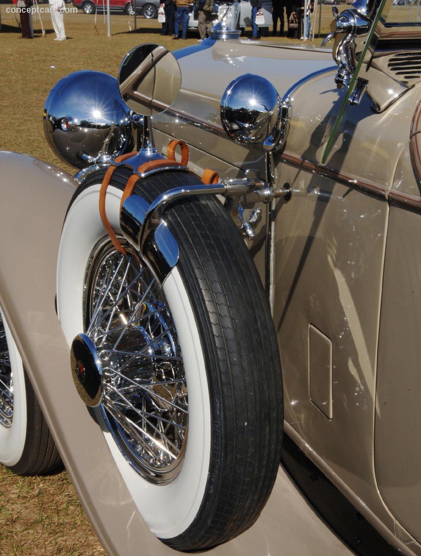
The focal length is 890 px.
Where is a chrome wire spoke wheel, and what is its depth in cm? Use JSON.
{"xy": [137, 361], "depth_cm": 165.3}
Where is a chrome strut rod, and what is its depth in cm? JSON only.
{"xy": [157, 229], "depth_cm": 143.7}
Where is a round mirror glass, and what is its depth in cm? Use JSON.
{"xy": [149, 79], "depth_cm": 159.9}
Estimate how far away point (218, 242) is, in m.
1.418
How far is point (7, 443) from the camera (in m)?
2.024
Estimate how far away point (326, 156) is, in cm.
144.1
